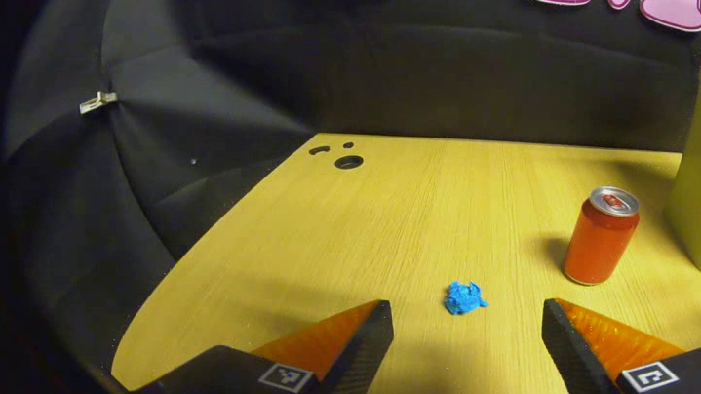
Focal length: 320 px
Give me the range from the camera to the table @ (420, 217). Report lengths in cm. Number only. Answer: 42.0
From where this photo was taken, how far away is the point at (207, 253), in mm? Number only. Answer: 413
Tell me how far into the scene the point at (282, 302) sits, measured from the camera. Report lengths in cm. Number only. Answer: 32.3
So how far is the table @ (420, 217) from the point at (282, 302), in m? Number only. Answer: 0.224
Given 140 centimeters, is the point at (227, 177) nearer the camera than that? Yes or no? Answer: yes
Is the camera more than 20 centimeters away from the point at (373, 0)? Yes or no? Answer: yes
